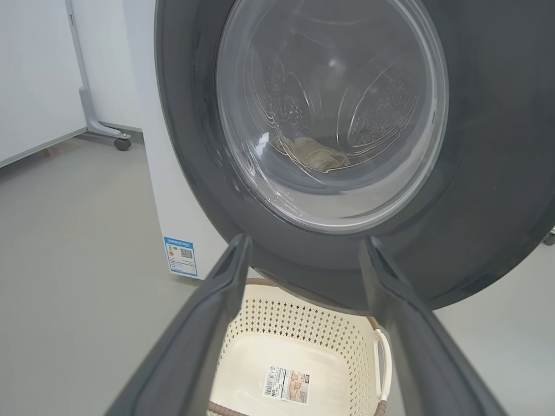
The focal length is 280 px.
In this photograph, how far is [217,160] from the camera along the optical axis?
0.455 m

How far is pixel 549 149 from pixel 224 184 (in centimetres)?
40.2

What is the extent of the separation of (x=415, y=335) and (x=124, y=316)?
2.320 feet

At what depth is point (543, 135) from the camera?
166mm

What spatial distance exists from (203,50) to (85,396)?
0.596 metres

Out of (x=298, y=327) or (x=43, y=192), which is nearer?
(x=298, y=327)

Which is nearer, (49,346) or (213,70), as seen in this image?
(213,70)

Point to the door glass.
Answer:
(313, 152)

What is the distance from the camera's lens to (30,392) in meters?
0.504

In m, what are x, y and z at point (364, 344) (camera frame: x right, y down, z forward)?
(0.154, 0.242, 0.489)

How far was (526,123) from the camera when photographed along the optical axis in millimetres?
172

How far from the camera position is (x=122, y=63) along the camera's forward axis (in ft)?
3.894

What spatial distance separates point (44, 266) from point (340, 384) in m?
0.748

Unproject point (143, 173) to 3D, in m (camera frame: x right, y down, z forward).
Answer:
(-0.518, -0.133, 1.140)

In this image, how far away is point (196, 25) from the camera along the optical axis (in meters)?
0.363

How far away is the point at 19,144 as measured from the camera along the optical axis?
1096mm

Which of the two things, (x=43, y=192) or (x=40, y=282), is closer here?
(x=40, y=282)

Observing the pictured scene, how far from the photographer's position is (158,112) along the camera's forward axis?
1.550ft
